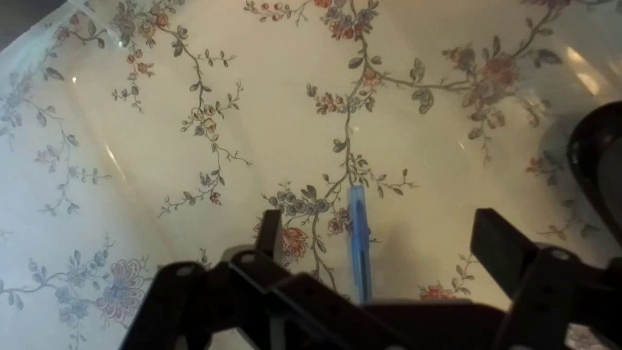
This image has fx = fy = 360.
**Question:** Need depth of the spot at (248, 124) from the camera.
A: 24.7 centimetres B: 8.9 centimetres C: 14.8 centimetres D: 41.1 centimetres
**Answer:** A

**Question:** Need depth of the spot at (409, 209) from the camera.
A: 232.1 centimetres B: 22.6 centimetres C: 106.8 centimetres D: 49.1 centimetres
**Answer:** B

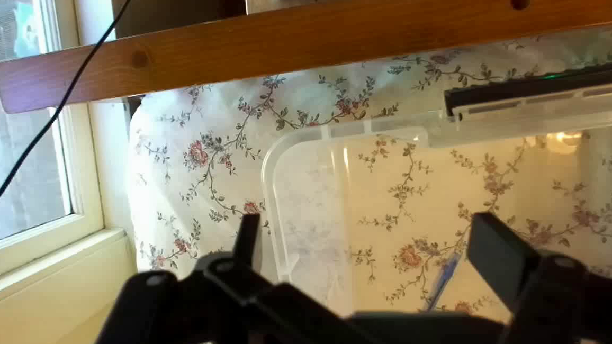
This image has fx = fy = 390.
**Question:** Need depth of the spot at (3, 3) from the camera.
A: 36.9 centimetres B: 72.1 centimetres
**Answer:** B

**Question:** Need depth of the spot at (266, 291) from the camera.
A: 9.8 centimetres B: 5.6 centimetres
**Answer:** A

